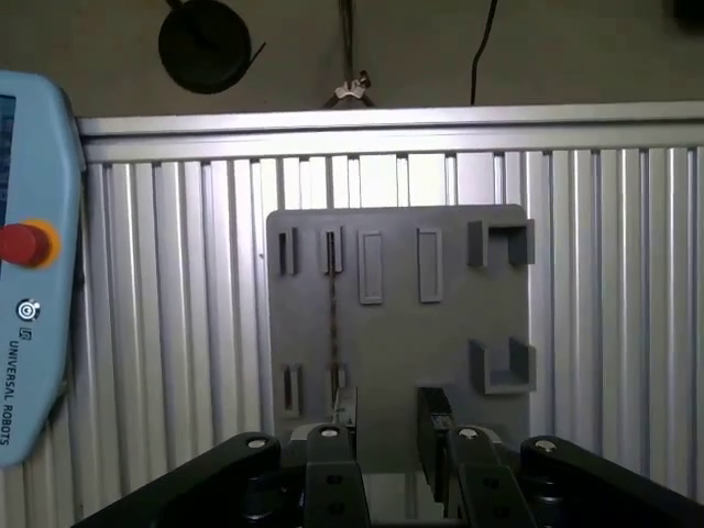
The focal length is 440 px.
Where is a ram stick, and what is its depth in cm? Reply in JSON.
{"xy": [333, 319], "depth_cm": 34.6}
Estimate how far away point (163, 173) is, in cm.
34.8
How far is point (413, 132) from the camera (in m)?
0.351
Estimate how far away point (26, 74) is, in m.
0.312
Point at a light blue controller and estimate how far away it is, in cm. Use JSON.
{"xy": [33, 275], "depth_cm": 31.7}
